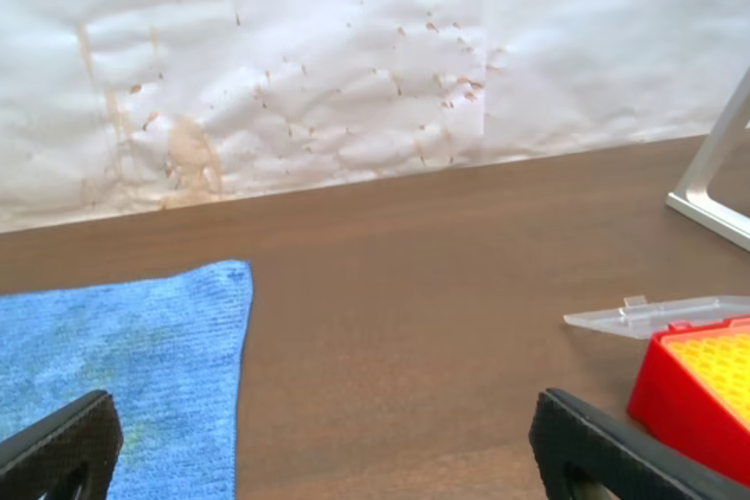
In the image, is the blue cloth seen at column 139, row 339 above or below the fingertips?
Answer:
above
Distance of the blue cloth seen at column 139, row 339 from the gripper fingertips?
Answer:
approx. 12.9 inches
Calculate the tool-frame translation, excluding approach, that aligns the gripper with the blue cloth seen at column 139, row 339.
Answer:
6.5 inches left; 6.5 inches down
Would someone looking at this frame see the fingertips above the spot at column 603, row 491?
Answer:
yes
